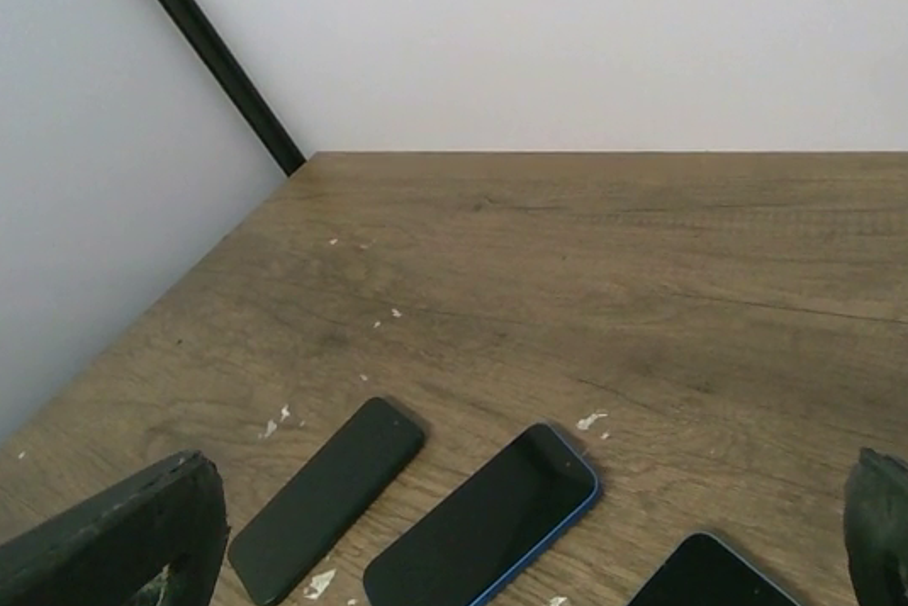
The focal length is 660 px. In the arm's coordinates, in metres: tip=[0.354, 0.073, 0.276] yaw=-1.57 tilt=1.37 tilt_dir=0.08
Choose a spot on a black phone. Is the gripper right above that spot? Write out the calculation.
Black phone: at (296, 530)
Going straight down, the gripper lands: below the image
Gap right in the image ≈ -0.266 m
Gap up in the image ≈ 0.181 m
Image right, in the arm's axes = (cos(yaw), sin(yaw)) = (cos(-1.57), sin(-1.57)) = (0.001, -1.000)
Image up, in the arm's axes = (-sin(yaw), cos(yaw)) = (1.000, 0.001)
Move = gap right × image right + gap up × image up = -0.266 × (0.001, -1.000) + 0.181 × (1.000, 0.001) = (0.181, 0.266) m
New position = tip + move = (0.354, 0.073) + (0.181, 0.266) = (0.535, 0.339) m
Length of the move = √(0.181² + 0.266²) = 0.322 m
Lined up (within 0.02 m)? 0.322 ≥ 0.02, so no
